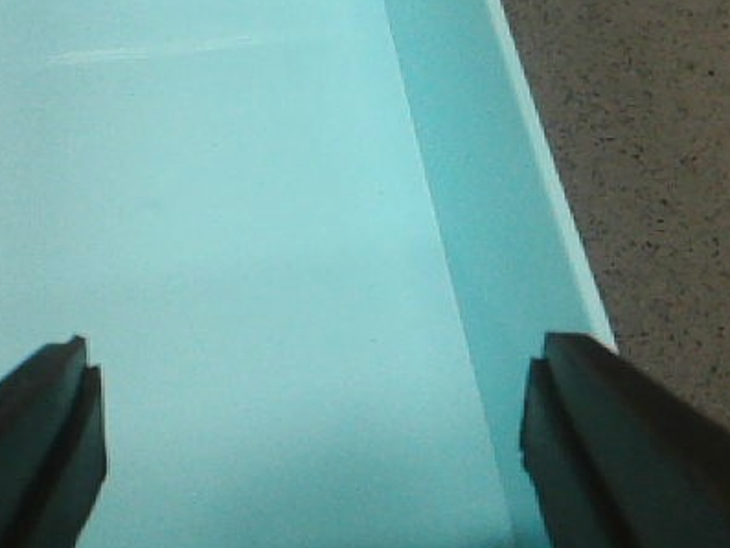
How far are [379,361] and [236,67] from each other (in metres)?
0.14

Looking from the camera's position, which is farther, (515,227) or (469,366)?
(469,366)

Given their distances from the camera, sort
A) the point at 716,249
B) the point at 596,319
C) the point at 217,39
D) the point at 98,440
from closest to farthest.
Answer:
the point at 98,440 < the point at 596,319 < the point at 716,249 < the point at 217,39

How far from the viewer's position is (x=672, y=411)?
0.302 ft

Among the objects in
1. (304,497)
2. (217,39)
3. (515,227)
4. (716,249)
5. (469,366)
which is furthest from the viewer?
(217,39)

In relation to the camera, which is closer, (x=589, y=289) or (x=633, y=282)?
(x=589, y=289)

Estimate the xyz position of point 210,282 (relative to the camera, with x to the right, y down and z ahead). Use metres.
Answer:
(-0.056, 0.003, 0.328)

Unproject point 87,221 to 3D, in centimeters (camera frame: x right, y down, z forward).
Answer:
(-10.5, -2.0, 33.5)

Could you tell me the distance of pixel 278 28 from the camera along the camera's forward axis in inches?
14.99

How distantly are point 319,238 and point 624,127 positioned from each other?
135mm

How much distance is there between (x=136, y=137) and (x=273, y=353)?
0.11 m

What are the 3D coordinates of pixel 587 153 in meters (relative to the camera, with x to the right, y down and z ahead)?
(0.089, -0.048, 0.365)

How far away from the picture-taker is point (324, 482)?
301 millimetres

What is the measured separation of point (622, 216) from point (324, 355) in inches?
5.05

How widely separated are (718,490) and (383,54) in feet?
1.05

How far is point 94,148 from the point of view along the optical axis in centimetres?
34.9

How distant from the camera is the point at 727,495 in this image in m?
0.08

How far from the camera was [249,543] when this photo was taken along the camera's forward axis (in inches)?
11.49

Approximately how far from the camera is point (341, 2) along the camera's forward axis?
389 mm

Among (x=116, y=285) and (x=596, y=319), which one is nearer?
(x=596, y=319)

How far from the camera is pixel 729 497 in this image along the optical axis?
3.06 inches

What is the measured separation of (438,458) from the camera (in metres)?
0.31

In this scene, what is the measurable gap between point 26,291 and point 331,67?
0.499ft
